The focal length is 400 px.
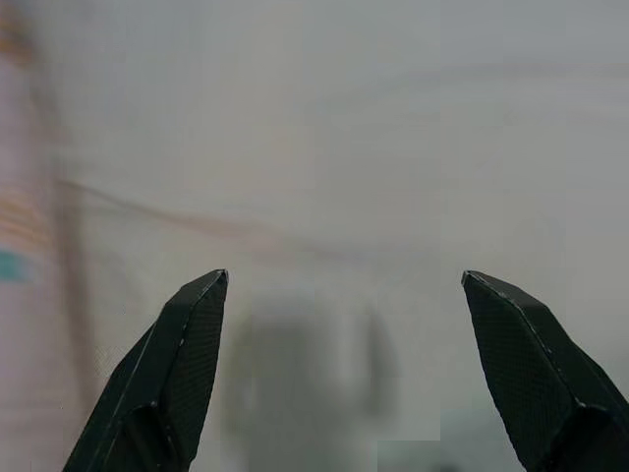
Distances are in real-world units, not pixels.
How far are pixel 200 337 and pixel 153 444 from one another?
0.022 metres

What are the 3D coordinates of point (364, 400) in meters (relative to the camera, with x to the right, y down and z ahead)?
(0.026, 0.090, 0.210)

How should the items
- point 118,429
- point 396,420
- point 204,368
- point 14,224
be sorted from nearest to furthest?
point 118,429 → point 204,368 → point 396,420 → point 14,224

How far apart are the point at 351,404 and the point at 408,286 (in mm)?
70

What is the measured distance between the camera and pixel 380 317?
0.222m

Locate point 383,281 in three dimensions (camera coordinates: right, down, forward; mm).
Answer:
(39, 29, 228)

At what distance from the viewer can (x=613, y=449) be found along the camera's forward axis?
66mm

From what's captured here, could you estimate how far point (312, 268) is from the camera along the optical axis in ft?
0.801

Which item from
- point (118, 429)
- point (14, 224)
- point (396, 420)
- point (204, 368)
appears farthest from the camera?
point (14, 224)

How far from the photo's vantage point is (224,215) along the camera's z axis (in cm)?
28.3

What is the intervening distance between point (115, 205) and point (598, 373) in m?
0.332

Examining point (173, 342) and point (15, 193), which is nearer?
point (173, 342)

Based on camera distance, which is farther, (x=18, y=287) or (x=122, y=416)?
(x=18, y=287)

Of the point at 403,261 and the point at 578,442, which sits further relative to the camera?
the point at 403,261

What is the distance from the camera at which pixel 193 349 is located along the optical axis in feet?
0.262

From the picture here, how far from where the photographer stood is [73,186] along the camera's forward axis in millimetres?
338

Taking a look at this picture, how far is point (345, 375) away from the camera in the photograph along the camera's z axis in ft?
0.713

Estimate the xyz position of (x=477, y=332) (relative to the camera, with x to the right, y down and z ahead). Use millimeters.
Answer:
(43, 27, 106)

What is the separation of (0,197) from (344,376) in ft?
0.850

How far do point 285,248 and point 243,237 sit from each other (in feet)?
0.110

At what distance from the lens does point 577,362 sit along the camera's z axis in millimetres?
71

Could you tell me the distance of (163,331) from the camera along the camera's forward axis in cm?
7.7

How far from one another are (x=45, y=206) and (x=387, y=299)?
0.869ft
